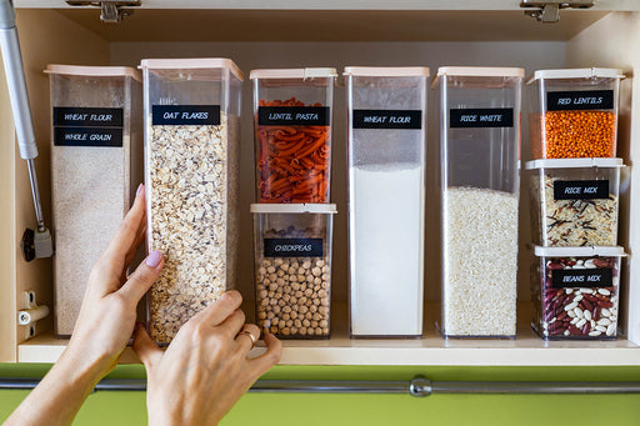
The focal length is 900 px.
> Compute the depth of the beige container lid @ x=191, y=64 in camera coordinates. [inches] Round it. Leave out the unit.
36
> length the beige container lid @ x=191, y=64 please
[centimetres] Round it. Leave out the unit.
11
